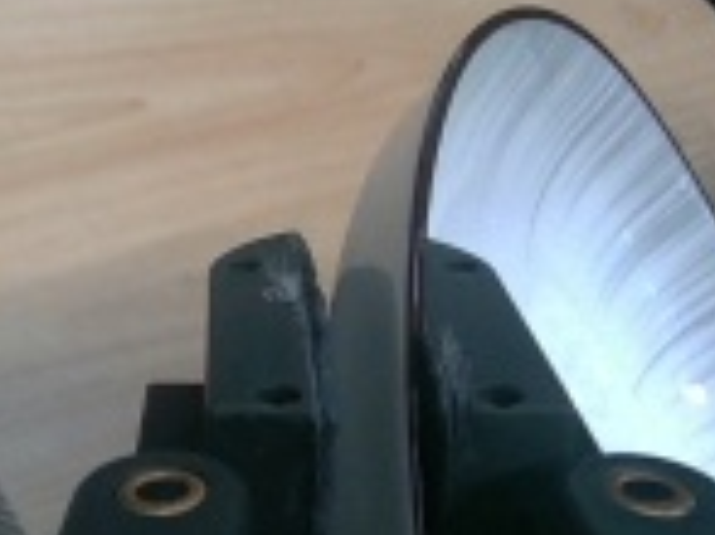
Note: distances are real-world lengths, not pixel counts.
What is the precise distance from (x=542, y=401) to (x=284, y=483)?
0.021 metres

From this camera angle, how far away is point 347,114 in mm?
343

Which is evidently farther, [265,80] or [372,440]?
[265,80]

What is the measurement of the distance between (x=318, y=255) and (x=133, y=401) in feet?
0.263

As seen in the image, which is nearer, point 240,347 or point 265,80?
point 240,347

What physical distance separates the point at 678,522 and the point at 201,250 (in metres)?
0.210

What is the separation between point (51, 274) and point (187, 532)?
0.599 feet

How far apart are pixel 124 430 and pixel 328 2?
0.678 ft

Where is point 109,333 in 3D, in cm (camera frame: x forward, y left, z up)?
(23.8, 5.7, -1.5)

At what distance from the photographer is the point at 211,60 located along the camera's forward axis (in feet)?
1.062

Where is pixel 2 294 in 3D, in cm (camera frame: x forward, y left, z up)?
(22.9, 7.9, -0.6)

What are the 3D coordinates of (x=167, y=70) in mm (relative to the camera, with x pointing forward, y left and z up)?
(309, 56, 58)

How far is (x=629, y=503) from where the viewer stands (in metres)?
0.073

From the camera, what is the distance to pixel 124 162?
27.5 cm

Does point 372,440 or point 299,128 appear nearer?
point 372,440

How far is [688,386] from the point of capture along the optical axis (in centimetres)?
20.6

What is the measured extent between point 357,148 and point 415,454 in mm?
254

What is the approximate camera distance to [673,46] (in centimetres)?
51.7

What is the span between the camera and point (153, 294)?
9.94 inches

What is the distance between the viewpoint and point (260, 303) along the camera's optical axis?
3.95 inches

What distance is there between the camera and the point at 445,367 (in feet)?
0.295
